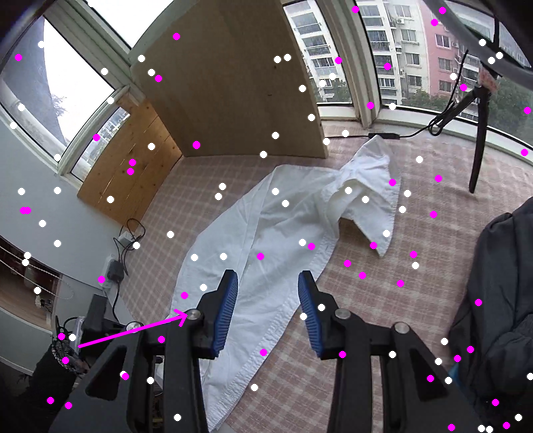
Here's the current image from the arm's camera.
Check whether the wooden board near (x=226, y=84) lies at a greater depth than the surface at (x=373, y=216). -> yes
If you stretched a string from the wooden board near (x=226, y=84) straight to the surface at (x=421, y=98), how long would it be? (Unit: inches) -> 16.1 inches
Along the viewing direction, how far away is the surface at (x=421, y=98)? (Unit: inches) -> 10.9 inches
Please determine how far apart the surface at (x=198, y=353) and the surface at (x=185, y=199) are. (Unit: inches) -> 21.5 inches
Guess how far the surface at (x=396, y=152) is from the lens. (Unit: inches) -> 12.7 inches
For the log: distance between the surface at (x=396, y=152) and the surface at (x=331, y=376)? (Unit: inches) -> 15.7 inches
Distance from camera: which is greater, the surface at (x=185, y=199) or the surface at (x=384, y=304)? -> the surface at (x=185, y=199)
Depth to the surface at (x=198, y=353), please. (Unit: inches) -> 2.5 inches
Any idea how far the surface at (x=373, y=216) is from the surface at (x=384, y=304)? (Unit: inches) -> 5.2 inches
